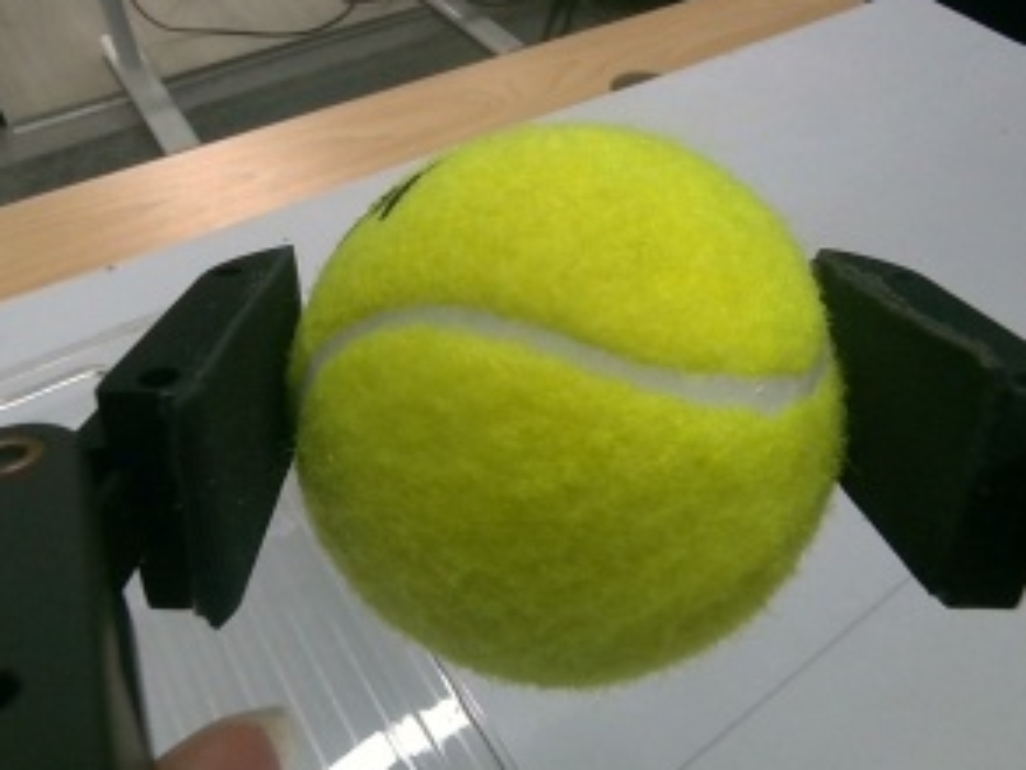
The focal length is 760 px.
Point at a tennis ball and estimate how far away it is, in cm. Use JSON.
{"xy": [569, 404], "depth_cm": 7.6}
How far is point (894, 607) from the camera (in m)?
0.26
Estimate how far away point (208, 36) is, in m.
1.78
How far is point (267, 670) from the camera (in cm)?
23.0
